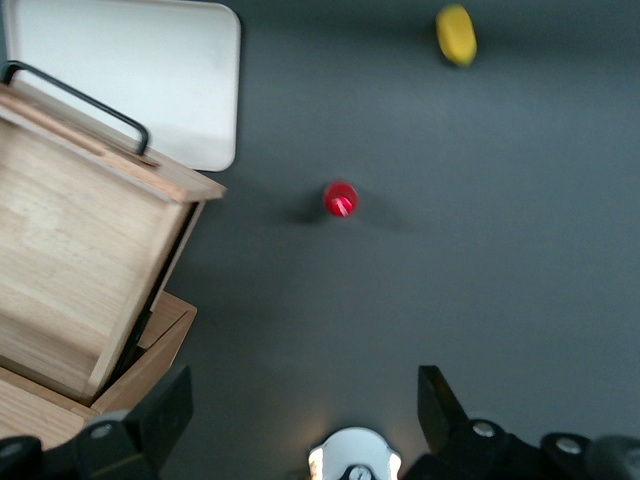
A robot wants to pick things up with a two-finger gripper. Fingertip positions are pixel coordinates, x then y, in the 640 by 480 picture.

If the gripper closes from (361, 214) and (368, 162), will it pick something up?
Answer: No

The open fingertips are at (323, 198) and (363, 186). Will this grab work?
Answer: No

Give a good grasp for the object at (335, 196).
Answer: [[319, 207], [359, 194]]

